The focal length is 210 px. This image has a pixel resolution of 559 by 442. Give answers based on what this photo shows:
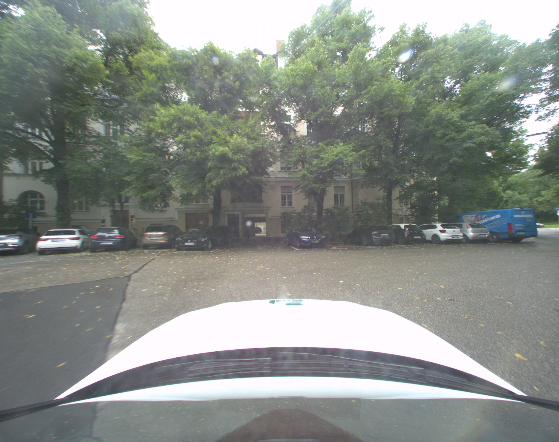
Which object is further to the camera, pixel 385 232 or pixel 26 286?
pixel 385 232

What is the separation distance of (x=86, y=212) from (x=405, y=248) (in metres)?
28.7

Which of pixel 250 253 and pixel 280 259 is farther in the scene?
pixel 250 253

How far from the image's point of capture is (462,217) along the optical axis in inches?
671

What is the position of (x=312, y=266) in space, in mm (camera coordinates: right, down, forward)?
(939, 1518, 6856)

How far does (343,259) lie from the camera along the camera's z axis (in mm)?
8205

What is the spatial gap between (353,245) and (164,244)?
39.7 ft

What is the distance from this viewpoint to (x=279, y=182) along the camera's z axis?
2352 cm

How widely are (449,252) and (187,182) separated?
1350cm

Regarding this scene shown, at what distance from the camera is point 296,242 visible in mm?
13469

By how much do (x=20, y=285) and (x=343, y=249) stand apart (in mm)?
11652

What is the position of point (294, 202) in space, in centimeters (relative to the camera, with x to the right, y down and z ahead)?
(124, -198, 2367)

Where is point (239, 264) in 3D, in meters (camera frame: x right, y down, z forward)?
(-1.57, 1.59, 7.54)

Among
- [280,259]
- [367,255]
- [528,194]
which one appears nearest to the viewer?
[280,259]

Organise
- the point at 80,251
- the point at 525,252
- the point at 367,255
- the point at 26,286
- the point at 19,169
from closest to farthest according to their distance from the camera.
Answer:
the point at 26,286 → the point at 367,255 → the point at 525,252 → the point at 80,251 → the point at 19,169

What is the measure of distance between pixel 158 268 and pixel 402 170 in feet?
52.2

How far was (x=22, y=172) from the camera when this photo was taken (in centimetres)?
2103

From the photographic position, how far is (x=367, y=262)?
7.45 m

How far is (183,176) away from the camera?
11.5 meters

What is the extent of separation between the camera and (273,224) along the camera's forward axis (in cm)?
2327

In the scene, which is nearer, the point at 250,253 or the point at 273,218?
the point at 250,253

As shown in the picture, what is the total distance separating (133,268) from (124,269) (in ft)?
0.96

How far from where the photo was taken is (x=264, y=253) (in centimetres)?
1055
